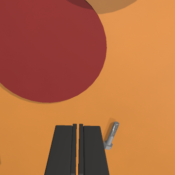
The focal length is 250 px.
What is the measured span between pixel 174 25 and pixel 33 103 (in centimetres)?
12.9

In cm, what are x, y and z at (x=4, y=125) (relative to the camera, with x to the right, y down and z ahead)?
(-7.5, 3.4, 22.3)

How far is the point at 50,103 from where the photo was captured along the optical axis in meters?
0.214

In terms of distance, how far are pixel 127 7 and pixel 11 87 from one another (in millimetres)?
109

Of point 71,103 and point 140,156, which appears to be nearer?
point 71,103

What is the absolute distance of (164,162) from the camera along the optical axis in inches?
9.97

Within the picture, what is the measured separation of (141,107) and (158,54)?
0.050 m

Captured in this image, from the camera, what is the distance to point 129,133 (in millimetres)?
234

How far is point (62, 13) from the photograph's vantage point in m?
0.174

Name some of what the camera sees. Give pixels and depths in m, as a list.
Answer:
- bolt (111, 136): 0.226 m
- coaster (44, 47): 0.185 m

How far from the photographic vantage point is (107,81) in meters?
0.206

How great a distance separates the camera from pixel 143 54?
19.6 centimetres

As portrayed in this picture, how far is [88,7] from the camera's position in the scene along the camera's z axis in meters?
0.173

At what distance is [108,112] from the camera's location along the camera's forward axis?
221 millimetres

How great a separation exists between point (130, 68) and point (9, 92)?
0.337 feet

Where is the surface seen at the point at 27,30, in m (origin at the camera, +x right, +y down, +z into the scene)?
(-0.044, -0.041, 0.179)
